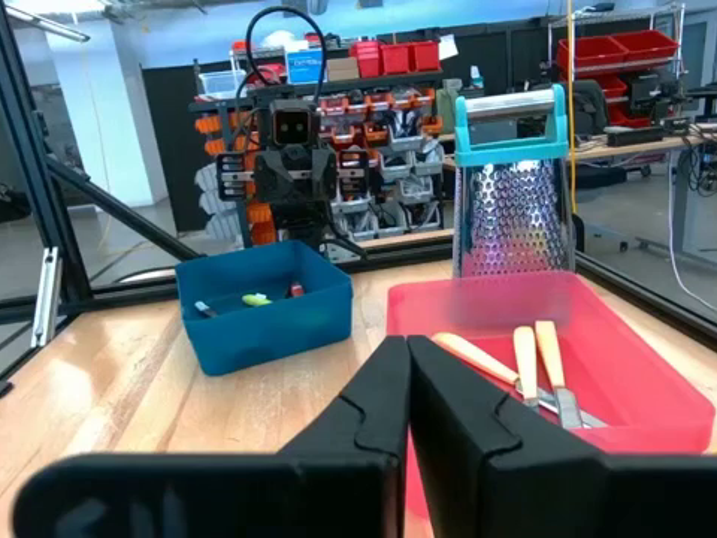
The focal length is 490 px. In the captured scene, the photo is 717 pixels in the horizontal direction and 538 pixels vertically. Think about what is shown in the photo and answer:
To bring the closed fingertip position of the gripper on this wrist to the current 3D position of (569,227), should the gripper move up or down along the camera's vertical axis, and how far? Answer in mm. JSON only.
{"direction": "up", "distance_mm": 62}

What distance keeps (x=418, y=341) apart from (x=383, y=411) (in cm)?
3.4

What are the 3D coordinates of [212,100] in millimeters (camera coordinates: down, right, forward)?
(-834, -723, 2366)

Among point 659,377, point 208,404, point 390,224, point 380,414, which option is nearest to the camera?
point 380,414

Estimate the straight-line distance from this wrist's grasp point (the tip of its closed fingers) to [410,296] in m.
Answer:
0.381

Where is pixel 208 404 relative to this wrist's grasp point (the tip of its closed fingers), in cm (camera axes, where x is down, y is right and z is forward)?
(11.0, -15.3, 34.5)

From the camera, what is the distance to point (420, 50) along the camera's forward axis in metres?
2.073

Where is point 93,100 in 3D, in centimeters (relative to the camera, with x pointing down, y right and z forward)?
(-135.8, -214.2, 382.6)

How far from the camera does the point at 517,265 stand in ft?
1.716

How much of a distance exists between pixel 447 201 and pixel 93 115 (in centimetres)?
311.6

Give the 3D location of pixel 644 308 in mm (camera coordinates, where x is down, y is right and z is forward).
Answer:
(43, 310, 518)

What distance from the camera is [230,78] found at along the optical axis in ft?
8.216

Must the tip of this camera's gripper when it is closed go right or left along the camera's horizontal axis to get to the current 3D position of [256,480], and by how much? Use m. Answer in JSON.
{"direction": "left", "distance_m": 0.017}

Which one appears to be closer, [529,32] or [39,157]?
[39,157]

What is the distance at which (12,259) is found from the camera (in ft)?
11.516

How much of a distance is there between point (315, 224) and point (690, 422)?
0.544 m

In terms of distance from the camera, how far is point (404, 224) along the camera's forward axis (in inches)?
88.73

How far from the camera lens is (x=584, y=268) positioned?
2.057 ft

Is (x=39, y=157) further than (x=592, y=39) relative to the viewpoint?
No

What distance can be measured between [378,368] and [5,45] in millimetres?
761

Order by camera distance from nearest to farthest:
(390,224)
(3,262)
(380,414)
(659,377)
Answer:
(380,414) → (659,377) → (390,224) → (3,262)

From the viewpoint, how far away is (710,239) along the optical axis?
291.3cm

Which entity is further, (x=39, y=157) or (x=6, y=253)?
(x=6, y=253)

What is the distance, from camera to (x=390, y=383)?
0.256 ft

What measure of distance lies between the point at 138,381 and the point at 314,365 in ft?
0.627

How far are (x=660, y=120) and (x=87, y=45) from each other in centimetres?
406.5

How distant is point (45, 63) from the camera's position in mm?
3708
